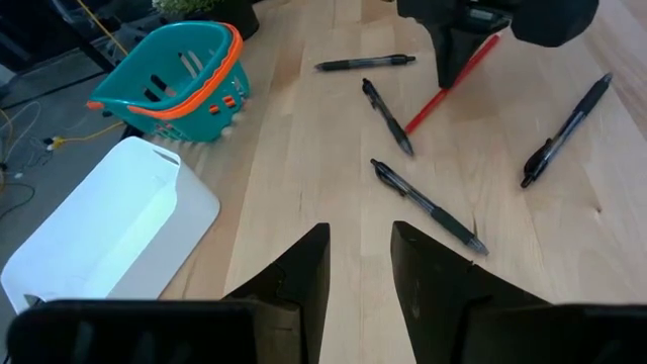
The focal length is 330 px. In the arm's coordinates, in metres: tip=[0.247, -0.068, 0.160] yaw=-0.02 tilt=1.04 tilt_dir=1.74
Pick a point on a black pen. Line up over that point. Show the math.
Black pen: pixel (385, 173)
Spot straight below the gripper: (414, 348)
Gap right in the image ≈ -0.001 m
Gap up in the image ≈ 0.155 m
Image right, in the arm's axes = (cos(yaw), sin(yaw)) = (cos(-0.02), sin(-0.02)) = (1.000, -0.020)
Image up, in the arm's axes = (-sin(yaw), cos(yaw)) = (0.020, 1.000)
Move = gap right × image right + gap up × image up = -0.001 × (1.000, -0.020) + 0.155 × (0.020, 1.000) = (0.002, 0.155) m
Target = tip + move = (0.247, -0.068) + (0.002, 0.155) = (0.249, 0.087) m
Length of the move = √(0.002² + 0.155²) = 0.155 m
Lined up before the move (within 0.02 m)? 0.155 ≥ 0.02, so no
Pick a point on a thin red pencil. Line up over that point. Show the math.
Thin red pencil: pixel (409, 127)
Spot straight below the gripper: (414, 348)
Gap right in the image ≈ 0.031 m
Gap up in the image ≈ 0.211 m
Image right, in the arm's axes = (cos(yaw), sin(yaw)) = (cos(-0.02), sin(-0.02)) = (1.000, -0.020)
Image up, in the arm's axes = (-sin(yaw), cos(yaw)) = (0.020, 1.000)
Move = gap right × image right + gap up × image up = 0.031 × (1.000, -0.020) + 0.211 × (0.020, 1.000) = (0.035, 0.210) m
Target = tip + move = (0.247, -0.068) + (0.035, 0.210) = (0.282, 0.142) m
Length of the move = √(0.035² + 0.210²) = 0.213 m
Lined up before the move (within 0.02 m)? 0.213 ≥ 0.02, so no
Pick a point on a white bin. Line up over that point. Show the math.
White bin: pixel (106, 251)
Spot straight below the gripper: (414, 348)
Gap right in the image ≈ -0.366 m
Gap up in the image ≈ 0.140 m
Image right, in the arm's axes = (cos(yaw), sin(yaw)) = (cos(-0.02), sin(-0.02)) = (1.000, -0.020)
Image up, in the arm's axes = (-sin(yaw), cos(yaw)) = (0.020, 1.000)
Move = gap right × image right + gap up × image up = -0.366 × (1.000, -0.020) + 0.140 × (0.020, 1.000) = (-0.363, 0.147) m
Target = tip + move = (0.247, -0.068) + (-0.363, 0.147) = (-0.116, 0.079) m
Length of the move = √((-0.363)² + 0.147²) = 0.392 m
Lined up before the move (within 0.02 m)? 0.392 ≥ 0.02, so no
